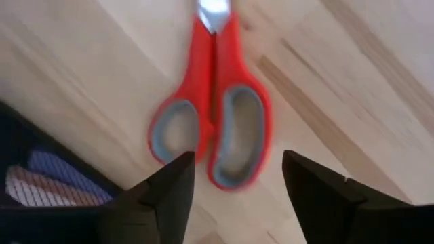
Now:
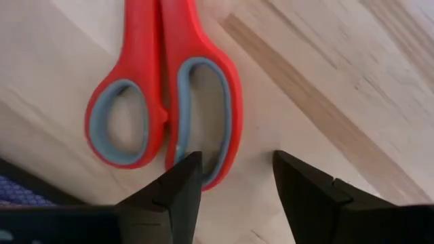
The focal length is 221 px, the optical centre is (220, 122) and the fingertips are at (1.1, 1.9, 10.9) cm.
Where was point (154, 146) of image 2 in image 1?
[201, 152]
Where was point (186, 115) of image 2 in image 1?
[228, 129]
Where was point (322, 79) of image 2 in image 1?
[331, 108]
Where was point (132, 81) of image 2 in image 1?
[188, 101]
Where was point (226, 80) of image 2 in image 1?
[261, 102]
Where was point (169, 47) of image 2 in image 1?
[217, 77]
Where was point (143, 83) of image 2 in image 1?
[197, 102]
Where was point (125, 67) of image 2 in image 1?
[185, 90]
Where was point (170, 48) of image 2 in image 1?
[218, 78]
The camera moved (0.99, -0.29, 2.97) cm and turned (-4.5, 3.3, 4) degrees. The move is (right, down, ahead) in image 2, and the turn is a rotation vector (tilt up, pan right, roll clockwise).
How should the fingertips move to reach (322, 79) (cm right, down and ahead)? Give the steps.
Match in image 1: (331, 108)
Lens distortion: small
Without the rotation = (331, 108) rotated by (4.5, -3.3, -4) degrees = (315, 84)
Parallax in x = 315 - 322 = -7 px, too small to triangulate
Estimated depth: about 9.7 cm
Right of the camera = (x - centre x) * depth / focal length = (322 - 220) * 9.7 / 221 = 4.5 cm
Down from the camera = (y - centre y) * depth / focal length = (79 - 122) * 9.7 / 221 = -1.9 cm
From the fingertips = (right, down, depth) - fingertips = (4.5, -1.9, 9.7) - (1.1, 1.9, 10.9) = (3.4, -3.8, -1.2) cm
Would the fingertips close on that exact spot? no
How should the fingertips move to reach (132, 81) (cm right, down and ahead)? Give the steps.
Match in image 1: (188, 101)
Lens distortion: small
Without the rotation = (188, 101) rotated by (4.5, -3.3, -4) degrees = (172, 86)
Parallax in x = 172 - 132 = 40 px
Pixels from centre = 172 - 220 = -48 px
Depth = (focal length * move right - pixels from centre * move ahead) / parallax = (221 * 0.99 - (-48) * 2.97) / 40 = (218.79 - (-142.56)) / 40 = 361.35 / 40 = 9.0 cm
Right of the camera = (x - centre x) * depth / focal length = (132 - 220) * 9.0 / 221 = -3.6 cm
Down from the camera = (y - centre y) * depth / focal length = (81 - 122) * 9.0 / 221 = -1.7 cm
From the fingertips = (right, down, depth) - fingertips = (-3.6, -1.7, 9.0) - (1.1, 1.9, 10.9) = (-4.7, -3.6, -1.9) cm
Would the fingertips close on that exact spot? no
